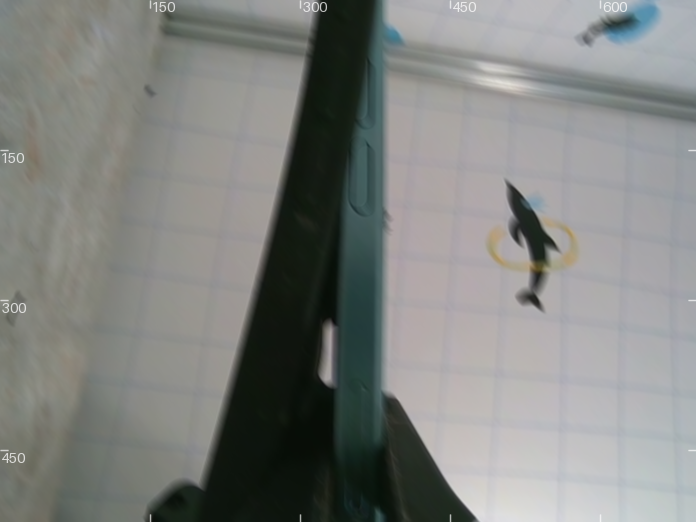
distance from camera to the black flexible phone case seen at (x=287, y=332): 6.8 centimeters.
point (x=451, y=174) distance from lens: 67.6 centimeters.
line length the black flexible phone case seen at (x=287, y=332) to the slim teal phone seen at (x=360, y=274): 1.5 centimeters.
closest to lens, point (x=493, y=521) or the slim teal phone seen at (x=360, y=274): The slim teal phone seen at (x=360, y=274).
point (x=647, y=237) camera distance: 69.2 centimeters.
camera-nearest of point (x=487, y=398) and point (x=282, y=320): Point (x=282, y=320).
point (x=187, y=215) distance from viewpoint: 62.4 centimeters.
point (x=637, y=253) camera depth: 68.5 centimeters.
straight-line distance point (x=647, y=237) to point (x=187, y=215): 68.6 centimeters.
